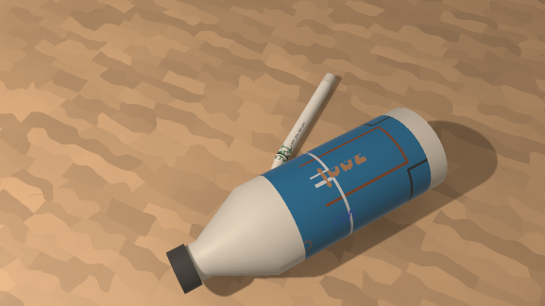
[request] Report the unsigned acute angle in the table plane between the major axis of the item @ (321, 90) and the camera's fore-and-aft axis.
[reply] around 26°
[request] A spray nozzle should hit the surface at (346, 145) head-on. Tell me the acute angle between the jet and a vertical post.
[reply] around 25°
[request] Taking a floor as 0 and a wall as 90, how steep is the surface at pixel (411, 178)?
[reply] around 51°
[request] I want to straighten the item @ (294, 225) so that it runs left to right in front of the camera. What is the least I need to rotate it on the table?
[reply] around 30°
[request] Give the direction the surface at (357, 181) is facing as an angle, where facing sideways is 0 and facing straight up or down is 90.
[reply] around 67°
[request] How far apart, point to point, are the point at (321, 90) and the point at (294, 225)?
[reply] around 6.3 inches
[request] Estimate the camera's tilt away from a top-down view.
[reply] around 30°
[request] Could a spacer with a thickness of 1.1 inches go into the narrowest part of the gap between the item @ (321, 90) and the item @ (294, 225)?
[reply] no
